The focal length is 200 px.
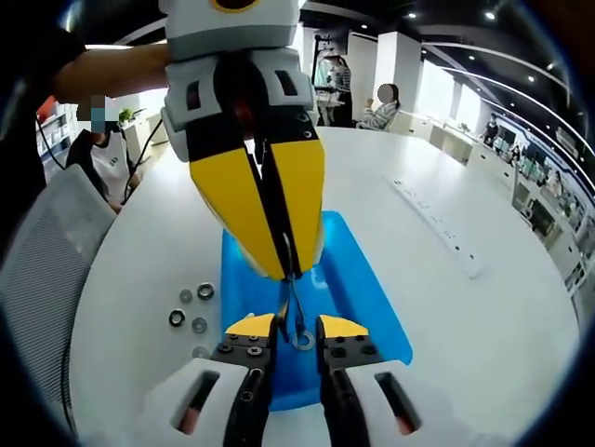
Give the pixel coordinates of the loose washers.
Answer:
(199, 326)

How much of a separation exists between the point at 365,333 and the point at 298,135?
0.094 meters

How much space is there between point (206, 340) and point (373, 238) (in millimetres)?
235

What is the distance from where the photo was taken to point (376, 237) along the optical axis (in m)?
0.259

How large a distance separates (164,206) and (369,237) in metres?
0.345

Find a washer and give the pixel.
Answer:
[302,341]

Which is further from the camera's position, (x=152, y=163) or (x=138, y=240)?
(x=152, y=163)

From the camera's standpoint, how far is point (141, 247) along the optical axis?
0.218 meters

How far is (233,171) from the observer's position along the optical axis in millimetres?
61

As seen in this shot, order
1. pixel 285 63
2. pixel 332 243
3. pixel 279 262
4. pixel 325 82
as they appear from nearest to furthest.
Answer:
pixel 279 262, pixel 285 63, pixel 332 243, pixel 325 82

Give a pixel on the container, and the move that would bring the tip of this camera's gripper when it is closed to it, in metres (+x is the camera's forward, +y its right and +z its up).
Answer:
[363, 298], offset (0.034, 0.053, 0.000)

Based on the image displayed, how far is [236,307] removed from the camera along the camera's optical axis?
151 mm

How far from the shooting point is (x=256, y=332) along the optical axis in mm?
84

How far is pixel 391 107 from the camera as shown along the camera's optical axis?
1.520 meters

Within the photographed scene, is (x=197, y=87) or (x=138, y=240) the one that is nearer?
(x=197, y=87)

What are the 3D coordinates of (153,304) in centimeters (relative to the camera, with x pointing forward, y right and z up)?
(16.1, -15.9, -8.4)

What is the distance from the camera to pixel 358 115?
3471 millimetres

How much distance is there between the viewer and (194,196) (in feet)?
1.039

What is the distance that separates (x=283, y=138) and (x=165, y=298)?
0.673 feet

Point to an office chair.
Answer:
(46, 251)

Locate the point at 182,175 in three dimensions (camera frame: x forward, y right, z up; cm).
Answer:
(38.0, -26.3, 11.8)
